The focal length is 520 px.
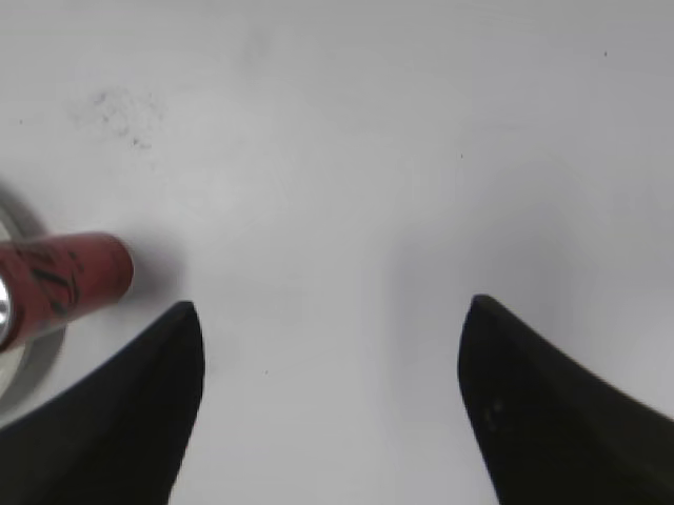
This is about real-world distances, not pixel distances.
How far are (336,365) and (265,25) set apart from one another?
244 mm

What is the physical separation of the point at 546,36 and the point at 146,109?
0.927ft

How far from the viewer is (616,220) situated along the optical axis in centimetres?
37.0

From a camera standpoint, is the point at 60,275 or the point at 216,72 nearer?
the point at 60,275

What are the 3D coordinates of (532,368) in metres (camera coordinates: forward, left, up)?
(0.088, -0.033, -0.023)

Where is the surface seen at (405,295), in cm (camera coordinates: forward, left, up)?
(37.1, -4.8, -4.4)

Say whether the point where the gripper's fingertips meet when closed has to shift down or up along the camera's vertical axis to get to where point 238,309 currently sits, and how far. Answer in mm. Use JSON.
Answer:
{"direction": "down", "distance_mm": 29}

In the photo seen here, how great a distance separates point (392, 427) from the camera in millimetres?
375

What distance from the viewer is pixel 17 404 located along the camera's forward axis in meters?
0.37

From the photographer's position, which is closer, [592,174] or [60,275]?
[60,275]

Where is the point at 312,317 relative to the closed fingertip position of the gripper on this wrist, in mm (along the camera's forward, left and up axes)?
(249, 18, -35)

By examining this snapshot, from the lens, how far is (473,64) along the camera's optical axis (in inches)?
14.31

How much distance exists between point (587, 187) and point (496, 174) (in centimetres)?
6.5

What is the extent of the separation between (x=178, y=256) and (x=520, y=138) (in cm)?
25.6

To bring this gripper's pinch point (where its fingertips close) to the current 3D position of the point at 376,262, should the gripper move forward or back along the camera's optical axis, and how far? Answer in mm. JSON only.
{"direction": "forward", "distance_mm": 248}

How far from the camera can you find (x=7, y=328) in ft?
0.76

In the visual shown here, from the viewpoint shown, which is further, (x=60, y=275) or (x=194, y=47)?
(x=194, y=47)

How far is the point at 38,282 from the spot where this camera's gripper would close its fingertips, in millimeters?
199

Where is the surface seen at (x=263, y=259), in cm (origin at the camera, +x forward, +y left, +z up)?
(36.8, 5.4, -1.8)

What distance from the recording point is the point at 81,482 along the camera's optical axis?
0.211 feet

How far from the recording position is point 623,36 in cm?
36.4

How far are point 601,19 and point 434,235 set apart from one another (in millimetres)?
190

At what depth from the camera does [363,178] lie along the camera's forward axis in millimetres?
366

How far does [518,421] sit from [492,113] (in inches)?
12.11

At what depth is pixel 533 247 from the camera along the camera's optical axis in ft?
1.22
